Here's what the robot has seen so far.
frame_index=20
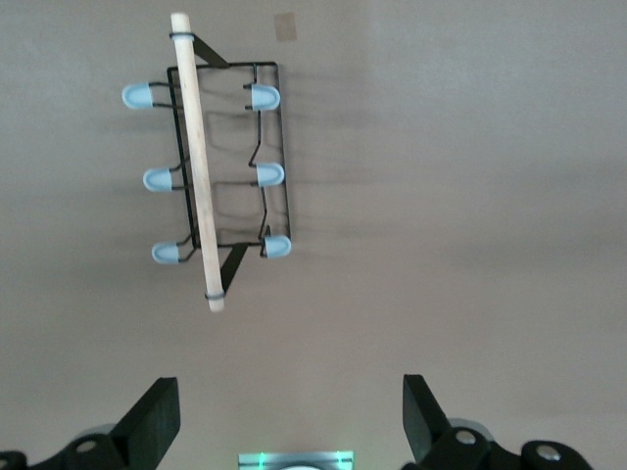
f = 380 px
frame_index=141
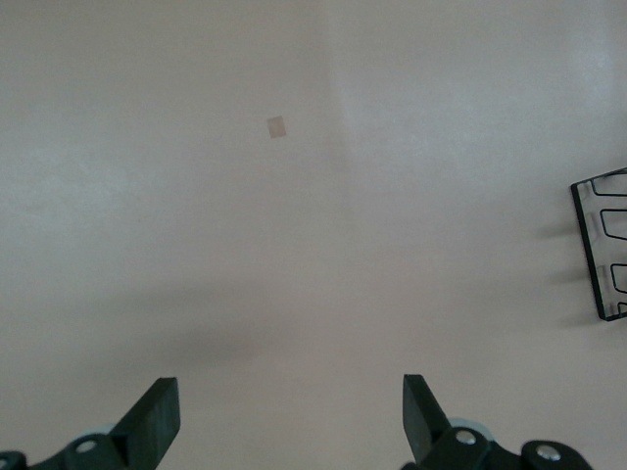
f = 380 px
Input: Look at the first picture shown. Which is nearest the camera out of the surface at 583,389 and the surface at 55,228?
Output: the surface at 55,228
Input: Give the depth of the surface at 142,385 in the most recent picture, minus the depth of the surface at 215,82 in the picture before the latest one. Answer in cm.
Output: 14.1 cm
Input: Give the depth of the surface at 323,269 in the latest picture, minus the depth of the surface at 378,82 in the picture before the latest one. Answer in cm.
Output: 12.1 cm
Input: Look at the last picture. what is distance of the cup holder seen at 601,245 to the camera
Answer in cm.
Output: 59.0 cm
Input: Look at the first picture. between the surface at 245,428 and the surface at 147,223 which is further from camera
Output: the surface at 245,428
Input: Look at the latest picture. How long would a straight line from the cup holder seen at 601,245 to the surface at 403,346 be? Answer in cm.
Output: 34.8 cm
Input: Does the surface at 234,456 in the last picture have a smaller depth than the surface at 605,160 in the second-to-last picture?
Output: no
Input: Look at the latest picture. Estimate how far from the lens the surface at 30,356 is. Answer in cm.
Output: 59.2 cm
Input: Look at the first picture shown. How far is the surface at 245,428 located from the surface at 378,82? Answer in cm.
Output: 55.1 cm
